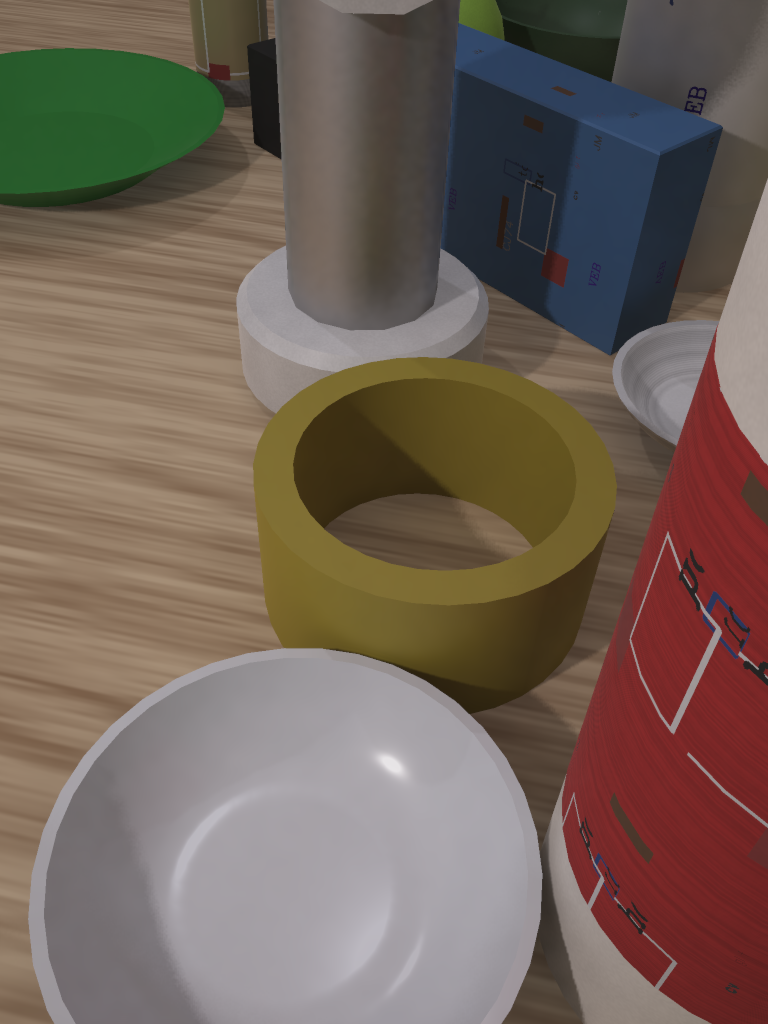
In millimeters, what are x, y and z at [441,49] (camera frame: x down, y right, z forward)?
(-131, 16, 260)

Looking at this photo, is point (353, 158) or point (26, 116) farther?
point (26, 116)

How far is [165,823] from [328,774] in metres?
0.041

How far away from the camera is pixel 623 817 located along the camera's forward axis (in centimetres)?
15.1

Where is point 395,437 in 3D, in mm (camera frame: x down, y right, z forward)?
(-23, 4, 290)

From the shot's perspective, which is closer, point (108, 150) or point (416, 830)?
point (416, 830)

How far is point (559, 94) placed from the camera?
341mm

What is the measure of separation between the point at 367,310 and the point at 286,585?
0.372ft

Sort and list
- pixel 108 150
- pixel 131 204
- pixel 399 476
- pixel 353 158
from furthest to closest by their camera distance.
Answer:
pixel 108 150
pixel 131 204
pixel 399 476
pixel 353 158

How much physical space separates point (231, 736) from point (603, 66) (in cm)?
45.3

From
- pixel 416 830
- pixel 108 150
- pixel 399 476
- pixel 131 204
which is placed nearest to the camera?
pixel 416 830

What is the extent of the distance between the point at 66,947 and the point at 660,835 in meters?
0.121

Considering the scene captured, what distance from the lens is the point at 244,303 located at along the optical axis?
32.6cm

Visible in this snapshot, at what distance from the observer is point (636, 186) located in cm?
32.1

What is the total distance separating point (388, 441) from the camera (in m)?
0.290

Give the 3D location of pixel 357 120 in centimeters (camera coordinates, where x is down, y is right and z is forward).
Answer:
(-11.2, -0.8, 26.4)

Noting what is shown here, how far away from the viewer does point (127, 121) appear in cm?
50.1

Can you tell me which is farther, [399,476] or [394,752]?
[399,476]

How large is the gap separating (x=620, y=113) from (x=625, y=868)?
0.892 ft

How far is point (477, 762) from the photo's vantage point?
0.708 ft

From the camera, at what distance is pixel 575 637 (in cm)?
26.4

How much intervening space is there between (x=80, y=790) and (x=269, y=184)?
13.52 inches

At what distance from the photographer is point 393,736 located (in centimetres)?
22.9
